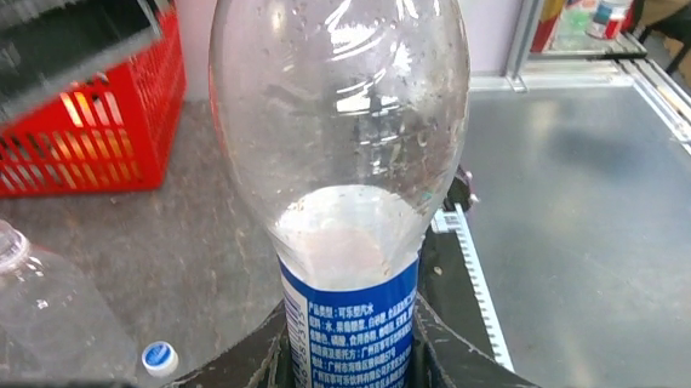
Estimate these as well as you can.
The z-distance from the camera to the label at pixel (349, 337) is 9.2 centimetres.
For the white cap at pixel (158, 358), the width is 3.6 centimetres.
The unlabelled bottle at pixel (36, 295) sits 32.9 centimetres from the camera.
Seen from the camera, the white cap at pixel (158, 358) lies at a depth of 45.7 centimetres.
